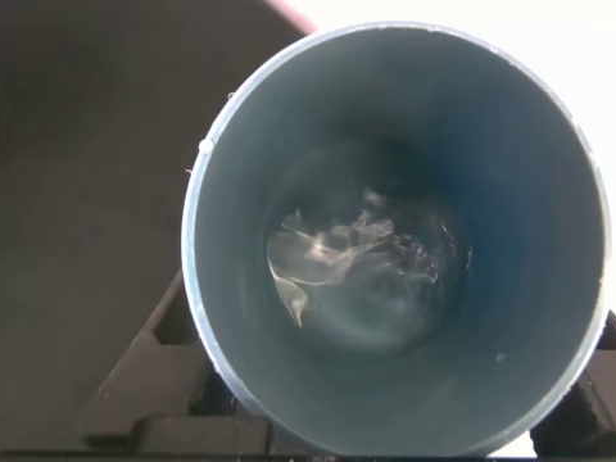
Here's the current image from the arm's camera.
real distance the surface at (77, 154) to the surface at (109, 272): 3.3 inches
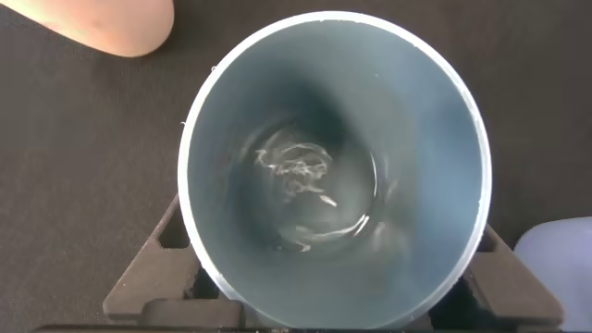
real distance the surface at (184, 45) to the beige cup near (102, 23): 2.1 inches
